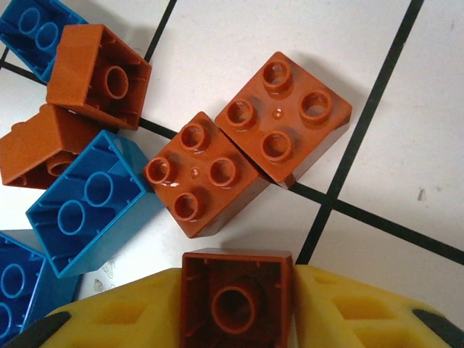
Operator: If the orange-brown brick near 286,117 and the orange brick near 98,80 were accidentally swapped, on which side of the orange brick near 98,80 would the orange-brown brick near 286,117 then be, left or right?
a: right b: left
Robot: b
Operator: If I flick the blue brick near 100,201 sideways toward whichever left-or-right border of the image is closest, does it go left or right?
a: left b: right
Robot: a
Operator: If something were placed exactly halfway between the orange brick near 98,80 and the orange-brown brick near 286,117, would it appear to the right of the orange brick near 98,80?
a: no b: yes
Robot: b
